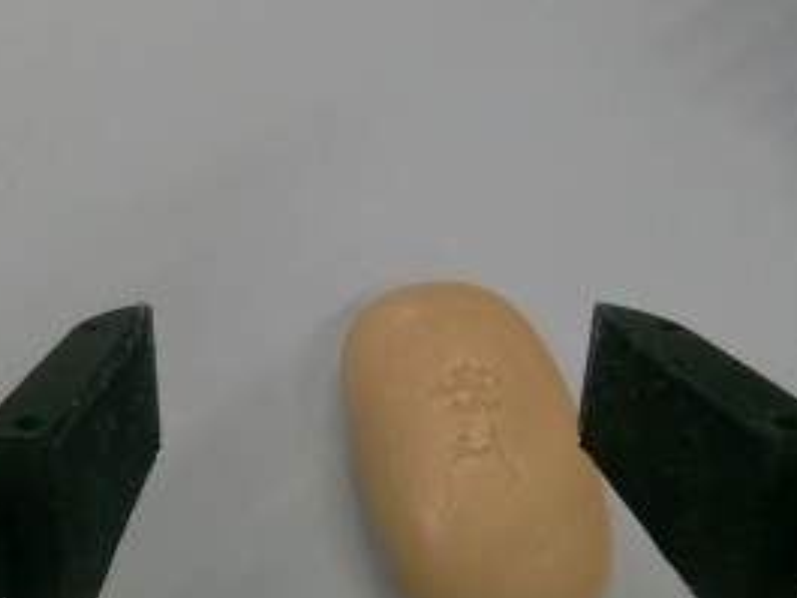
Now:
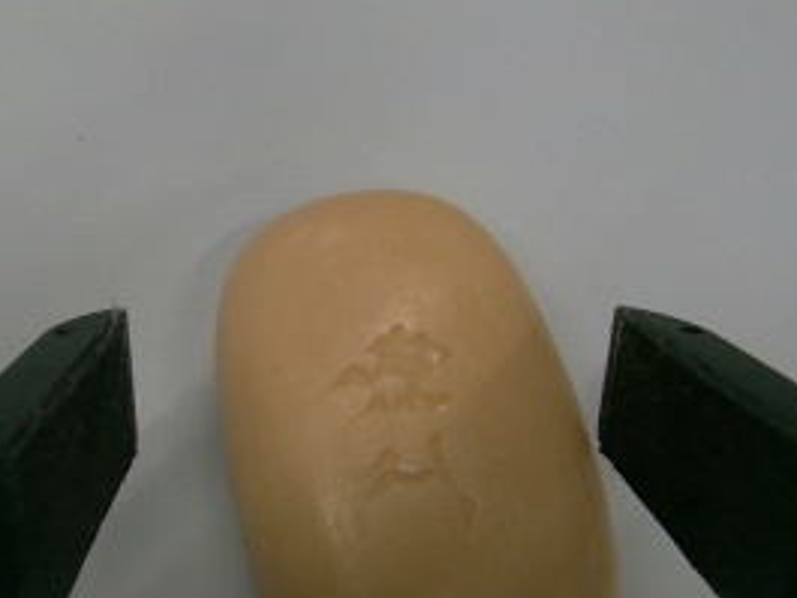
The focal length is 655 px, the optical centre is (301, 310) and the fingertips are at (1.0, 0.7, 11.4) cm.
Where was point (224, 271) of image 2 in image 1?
[344, 330]
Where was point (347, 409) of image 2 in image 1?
[437, 410]
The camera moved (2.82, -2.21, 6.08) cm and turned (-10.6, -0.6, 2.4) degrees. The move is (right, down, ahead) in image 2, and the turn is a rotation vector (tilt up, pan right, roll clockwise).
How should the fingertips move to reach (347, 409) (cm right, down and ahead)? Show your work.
In image 1: (437, 410)
Lens distortion: small
With the camera's turn undone = (437, 410) rotated by (10.6, 0.6, -2.4) degrees = (444, 282)
Shift in y = 282 - 409 = -127 px
Pixels from centre = 282 - 310 = -28 px
Depth = (focal length * move down - pixels from centre * move ahead) / shift = (655 * (-2.21) - (-28) * 6.08) / (-127) = (-1447.55 - (-170.24)) / (-127) = -1277.31 / (-127) = 10.1 cm
Right of the camera = (x - centre x) * depth / focal length = (347 - 301) * 10.1 / 655 = 0.7 cm
Down from the camera = (y - centre y) * depth / focal length = (409 - 310) * 10.1 / 655 = 1.5 cm
From the fingertips = (right, down, depth) - fingertips = (0.7, 1.5, 10.1) - (1.0, 0.7, 11.4) = (-0.3, 0.8, -1.3) cm
Is that point where the fingertips would close? yes
